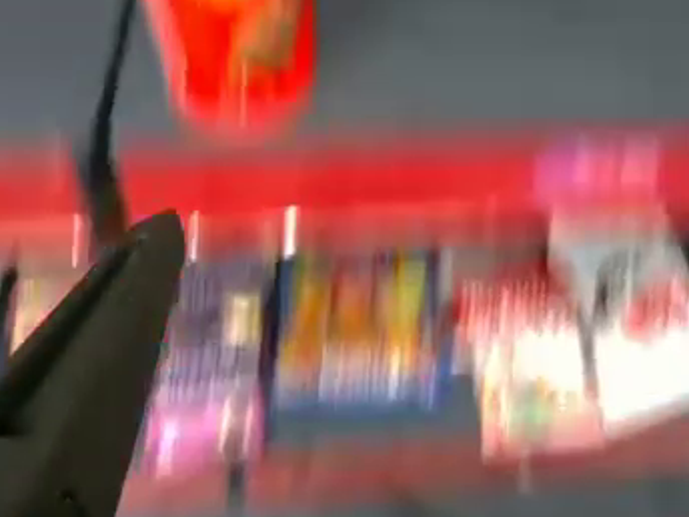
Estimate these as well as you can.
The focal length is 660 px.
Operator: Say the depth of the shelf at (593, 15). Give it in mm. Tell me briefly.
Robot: 342 millimeters.
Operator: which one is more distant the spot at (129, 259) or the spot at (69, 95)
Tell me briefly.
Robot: The spot at (69, 95), I'd say.
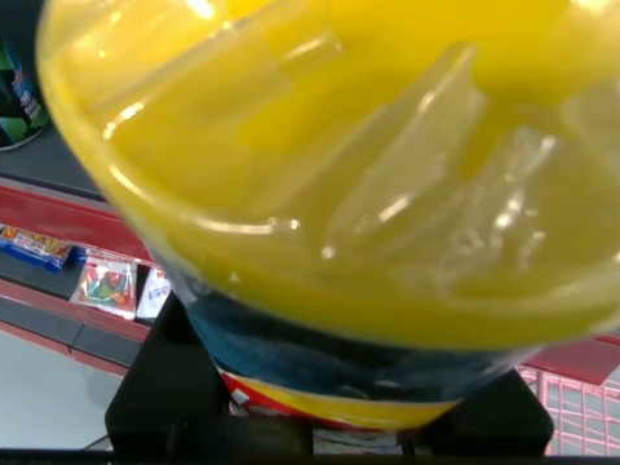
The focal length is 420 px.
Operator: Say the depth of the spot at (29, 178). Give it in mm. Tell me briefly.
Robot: 311 millimeters.
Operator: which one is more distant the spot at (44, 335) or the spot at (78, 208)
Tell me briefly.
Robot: The spot at (44, 335), I'd say.
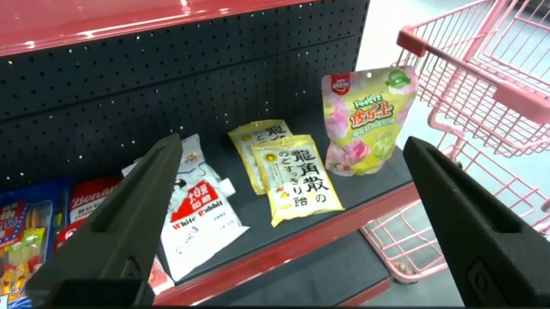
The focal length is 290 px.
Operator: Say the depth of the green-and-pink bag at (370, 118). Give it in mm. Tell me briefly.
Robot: 512 millimeters.
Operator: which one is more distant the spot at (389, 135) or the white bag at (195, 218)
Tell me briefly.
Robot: The spot at (389, 135), I'd say.
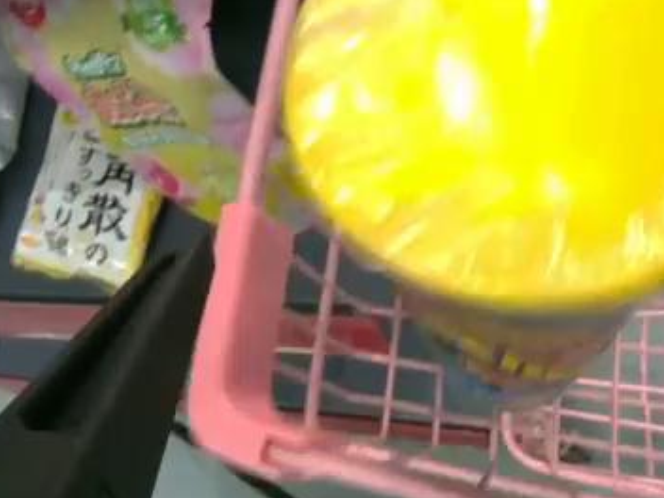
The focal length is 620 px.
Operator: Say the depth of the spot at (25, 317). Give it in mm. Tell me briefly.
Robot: 566 millimeters.
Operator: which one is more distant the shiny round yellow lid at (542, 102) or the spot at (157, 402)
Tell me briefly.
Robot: The spot at (157, 402), I'd say.
